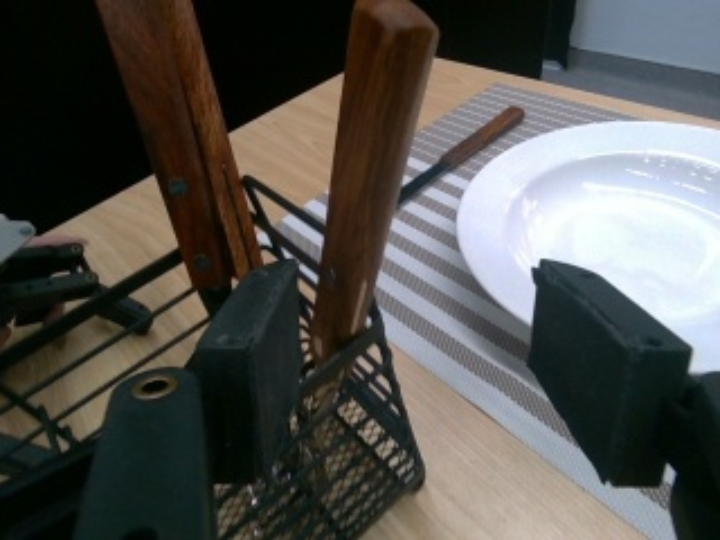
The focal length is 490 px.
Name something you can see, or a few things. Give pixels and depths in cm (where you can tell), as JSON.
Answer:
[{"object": "black wire caddy", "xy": [349, 462]}, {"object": "striped placemat", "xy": [460, 327], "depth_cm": 28.6}, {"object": "white plate", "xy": [662, 226], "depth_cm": 30.2}, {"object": "wooden-handled knife", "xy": [460, 154], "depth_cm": 40.3}]

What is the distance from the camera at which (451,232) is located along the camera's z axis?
1.140ft

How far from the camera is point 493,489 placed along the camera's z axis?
21.8 centimetres

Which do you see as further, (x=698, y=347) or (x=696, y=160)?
(x=696, y=160)

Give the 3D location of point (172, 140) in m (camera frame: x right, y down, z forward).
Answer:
(-0.058, -0.040, 0.153)

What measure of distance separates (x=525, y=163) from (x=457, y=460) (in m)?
0.208

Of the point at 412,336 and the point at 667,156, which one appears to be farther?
the point at 667,156

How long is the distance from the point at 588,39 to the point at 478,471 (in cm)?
200.9

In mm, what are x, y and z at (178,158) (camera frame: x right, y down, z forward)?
(-57, -35, 155)

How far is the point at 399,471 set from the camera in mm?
215

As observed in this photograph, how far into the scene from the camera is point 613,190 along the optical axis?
0.329 meters

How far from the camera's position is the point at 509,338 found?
27.3 cm

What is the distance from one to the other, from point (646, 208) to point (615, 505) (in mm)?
198

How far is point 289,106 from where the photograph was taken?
21.93 inches

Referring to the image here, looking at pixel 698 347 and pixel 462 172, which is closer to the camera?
pixel 698 347

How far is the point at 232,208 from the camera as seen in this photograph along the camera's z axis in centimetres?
16.6

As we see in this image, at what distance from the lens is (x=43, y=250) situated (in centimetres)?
31.3

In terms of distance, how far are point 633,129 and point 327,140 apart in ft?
0.883
